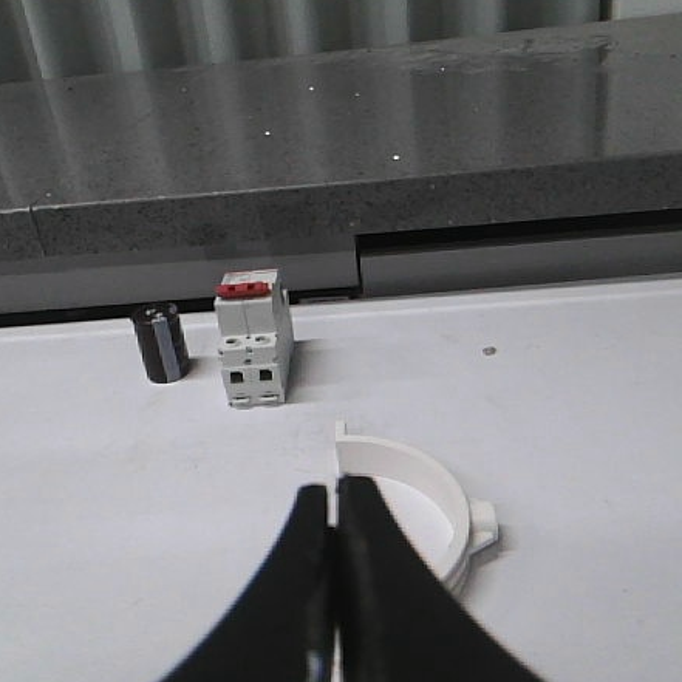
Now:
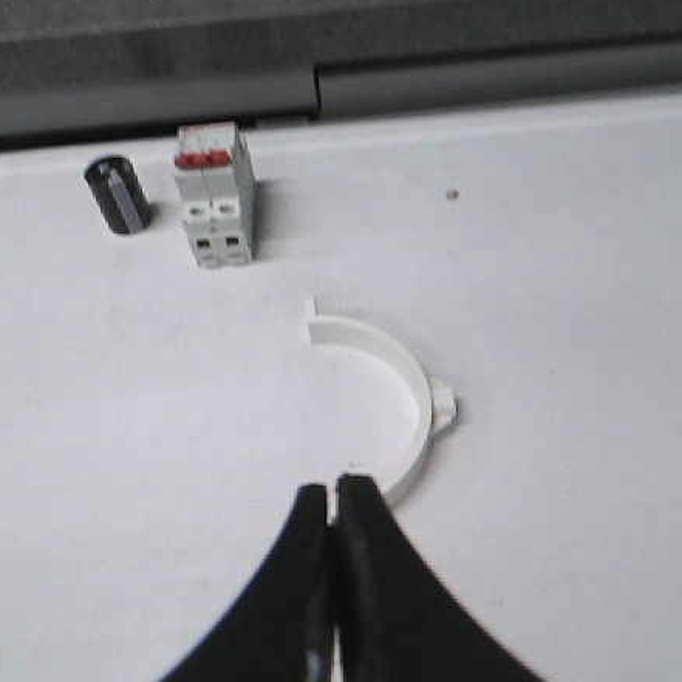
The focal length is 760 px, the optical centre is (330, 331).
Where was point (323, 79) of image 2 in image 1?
[365, 257]
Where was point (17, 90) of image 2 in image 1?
[83, 261]
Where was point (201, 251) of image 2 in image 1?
[234, 387]
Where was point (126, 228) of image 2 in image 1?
[164, 376]
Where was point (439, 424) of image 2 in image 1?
[479, 541]
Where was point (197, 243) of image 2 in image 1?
[230, 377]
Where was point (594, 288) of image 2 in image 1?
[646, 425]
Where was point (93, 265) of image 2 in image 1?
[126, 404]
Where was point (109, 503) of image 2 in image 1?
[98, 622]
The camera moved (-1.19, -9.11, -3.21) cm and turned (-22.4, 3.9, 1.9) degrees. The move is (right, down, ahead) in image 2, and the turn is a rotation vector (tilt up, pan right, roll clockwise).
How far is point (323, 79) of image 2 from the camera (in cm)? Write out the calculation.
In image 1: (365, 257)
Lens distortion: small
Without the rotation = (365, 257) rotated by (22.4, -3.9, -1.9) degrees = (305, -73)
Shift in y = -73 - 79 = -152 px
Pixels from centre = -73 - 331 = -404 px
Depth = (focal length · move down - pixels from centre · move ahead) / shift = (760 · (-9.11) - (-404) · (-3.21)) / (-152) = (-6923.6 - 1296.84) / (-152) = -8220.44 / (-152) = 54.1 cm
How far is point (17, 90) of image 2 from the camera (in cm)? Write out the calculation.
In image 1: (83, 261)
Lens distortion: small
Without the rotation = (83, 261) rotated by (22.4, -3.9, -1.9) degrees = (-19, -63)
Shift in y = -63 - 90 = -153 px
Pixels from centre = -63 - 331 = -394 px
Depth = (focal length · move down - pixels from centre · move ahead) / shift = (760 · (-9.11) - (-394) · (-3.21)) / (-153) = (-6923.6 - 1264.74) / (-153) = -8188.34 / (-153) = 53.5 cm
